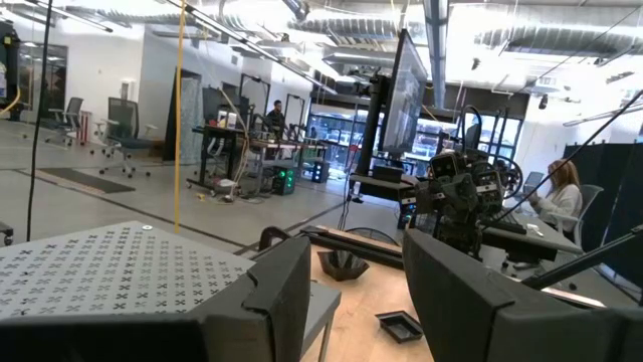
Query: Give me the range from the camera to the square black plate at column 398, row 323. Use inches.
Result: Around 20.0 in.
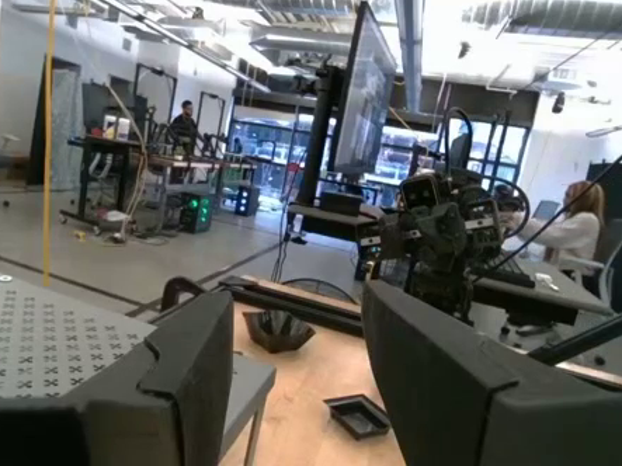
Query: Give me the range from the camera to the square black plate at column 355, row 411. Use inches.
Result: Around 20.0 in.
